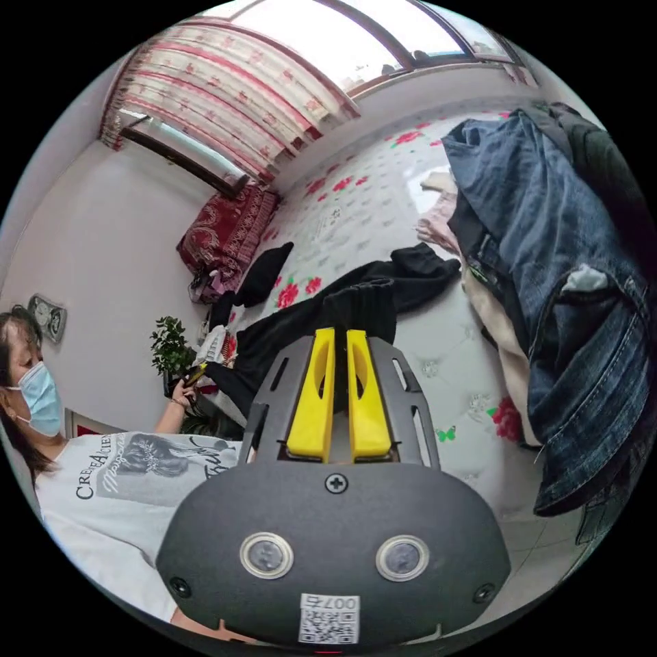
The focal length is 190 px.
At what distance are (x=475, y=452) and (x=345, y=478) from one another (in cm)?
37.5

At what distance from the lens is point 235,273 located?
4.637 feet

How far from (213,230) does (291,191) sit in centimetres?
86.9

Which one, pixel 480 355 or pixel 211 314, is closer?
pixel 480 355

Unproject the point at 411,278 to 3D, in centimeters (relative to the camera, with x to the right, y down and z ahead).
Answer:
(20.5, -13.5, 42.9)

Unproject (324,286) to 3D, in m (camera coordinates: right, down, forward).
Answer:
(-0.007, -0.177, 0.699)

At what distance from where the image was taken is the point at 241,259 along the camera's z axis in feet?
4.602

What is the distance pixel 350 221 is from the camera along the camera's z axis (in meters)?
0.758

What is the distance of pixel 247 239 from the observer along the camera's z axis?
1.434m

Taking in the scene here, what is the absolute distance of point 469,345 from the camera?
327 millimetres

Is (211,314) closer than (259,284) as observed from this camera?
No

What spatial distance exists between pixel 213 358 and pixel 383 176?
1.285m

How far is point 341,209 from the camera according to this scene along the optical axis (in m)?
0.853

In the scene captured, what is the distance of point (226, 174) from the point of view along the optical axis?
1.251 meters

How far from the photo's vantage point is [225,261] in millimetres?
1335

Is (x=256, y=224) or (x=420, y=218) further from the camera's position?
(x=256, y=224)

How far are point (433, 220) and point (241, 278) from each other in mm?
1416

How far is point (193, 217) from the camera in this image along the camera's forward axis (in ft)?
4.918

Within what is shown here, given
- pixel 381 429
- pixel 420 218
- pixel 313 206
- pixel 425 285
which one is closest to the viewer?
pixel 381 429

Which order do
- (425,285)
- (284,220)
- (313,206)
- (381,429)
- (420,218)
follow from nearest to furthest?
(381,429), (425,285), (420,218), (313,206), (284,220)

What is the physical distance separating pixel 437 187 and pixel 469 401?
0.673 m

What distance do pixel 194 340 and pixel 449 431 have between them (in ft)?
6.288

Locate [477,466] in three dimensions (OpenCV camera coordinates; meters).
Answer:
(0.271, 0.237, 0.233)
